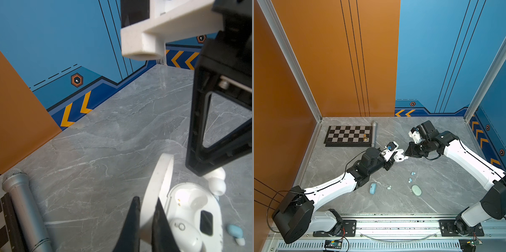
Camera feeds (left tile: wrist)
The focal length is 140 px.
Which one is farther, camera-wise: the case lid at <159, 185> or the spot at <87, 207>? Probably the spot at <87, 207>.
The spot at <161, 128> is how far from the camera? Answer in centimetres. Somewhere near 41.2 centimetres.
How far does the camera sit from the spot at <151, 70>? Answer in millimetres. Close to 695 millimetres.
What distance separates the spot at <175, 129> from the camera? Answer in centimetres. About 39.4 centimetres.
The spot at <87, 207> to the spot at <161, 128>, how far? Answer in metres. That's roughly 0.262 metres.
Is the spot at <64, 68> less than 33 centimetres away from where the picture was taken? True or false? False
